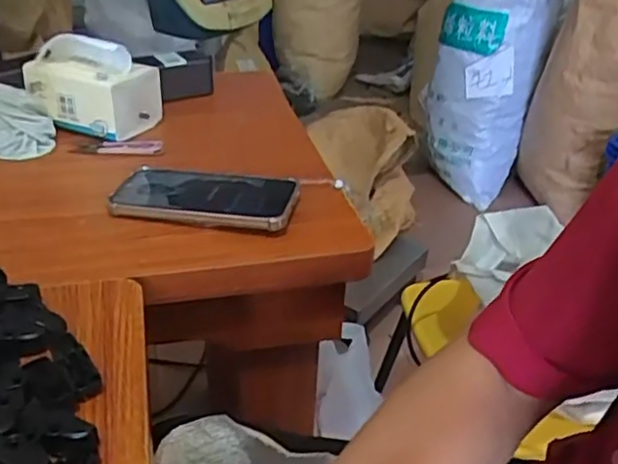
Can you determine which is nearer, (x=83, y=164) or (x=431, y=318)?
(x=83, y=164)

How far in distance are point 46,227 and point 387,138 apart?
0.875m

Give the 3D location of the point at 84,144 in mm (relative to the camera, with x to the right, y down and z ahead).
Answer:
(-249, -97, 698)

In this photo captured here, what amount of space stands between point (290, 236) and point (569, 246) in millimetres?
269

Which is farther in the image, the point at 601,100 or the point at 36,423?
the point at 601,100

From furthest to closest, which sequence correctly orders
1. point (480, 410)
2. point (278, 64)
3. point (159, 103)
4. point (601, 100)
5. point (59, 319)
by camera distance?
point (278, 64) > point (601, 100) > point (159, 103) > point (59, 319) > point (480, 410)

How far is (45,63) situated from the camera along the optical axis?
71.2cm

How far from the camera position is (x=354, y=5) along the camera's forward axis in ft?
7.124

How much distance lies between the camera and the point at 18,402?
1.217 feet

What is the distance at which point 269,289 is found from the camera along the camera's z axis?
1.800 ft

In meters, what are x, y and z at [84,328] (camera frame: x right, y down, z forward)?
(-0.157, 0.067, 0.443)

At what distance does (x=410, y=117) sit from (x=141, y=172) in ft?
5.401

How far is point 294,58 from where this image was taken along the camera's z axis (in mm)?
2244

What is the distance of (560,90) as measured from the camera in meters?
1.537

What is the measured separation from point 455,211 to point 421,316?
0.835 m

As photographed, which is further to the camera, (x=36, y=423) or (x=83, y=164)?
(x=83, y=164)

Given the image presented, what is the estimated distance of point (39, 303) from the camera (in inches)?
17.41

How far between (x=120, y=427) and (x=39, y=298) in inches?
5.02

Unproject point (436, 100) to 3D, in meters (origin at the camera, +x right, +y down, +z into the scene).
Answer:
(0.335, -0.346, 1.704)

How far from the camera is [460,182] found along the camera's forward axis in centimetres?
172.8

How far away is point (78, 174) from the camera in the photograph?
2.124 feet

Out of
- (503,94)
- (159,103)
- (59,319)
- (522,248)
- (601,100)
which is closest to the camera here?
(59,319)

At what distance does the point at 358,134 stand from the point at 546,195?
616 mm
